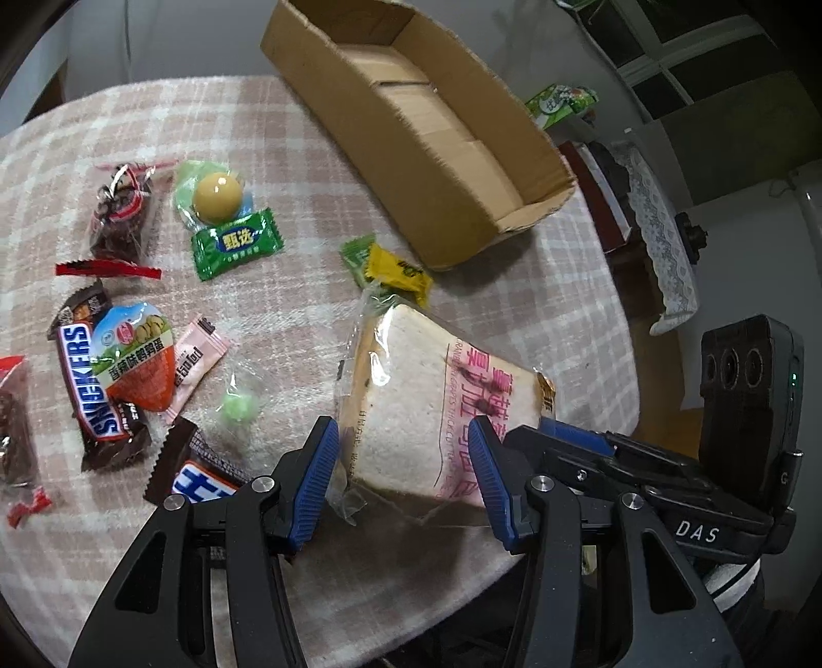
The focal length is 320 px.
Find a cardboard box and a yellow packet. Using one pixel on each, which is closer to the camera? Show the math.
Cardboard box: pixel (452, 154), depth ≈ 23.2 cm
Yellow packet: pixel (384, 267), depth ≈ 17.2 cm
Compare the depths: 17.2 < 23.2
Closer: yellow packet
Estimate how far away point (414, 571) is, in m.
0.153
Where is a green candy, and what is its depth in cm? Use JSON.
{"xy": [224, 246], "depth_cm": 12.9}
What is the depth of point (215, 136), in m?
0.136
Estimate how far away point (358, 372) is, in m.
0.116
